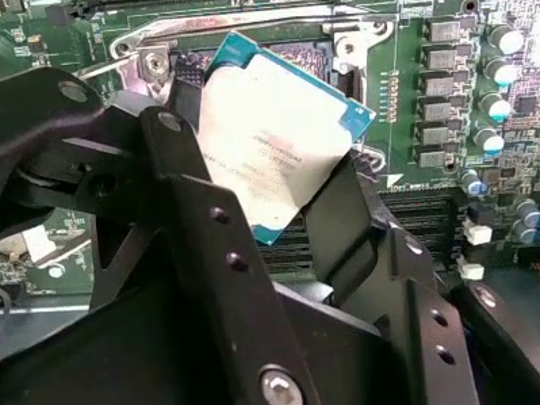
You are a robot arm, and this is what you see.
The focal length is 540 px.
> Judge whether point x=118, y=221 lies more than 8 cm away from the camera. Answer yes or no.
Yes.
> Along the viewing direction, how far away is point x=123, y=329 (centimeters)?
6.8 cm.
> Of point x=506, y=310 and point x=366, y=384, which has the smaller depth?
Point x=366, y=384.
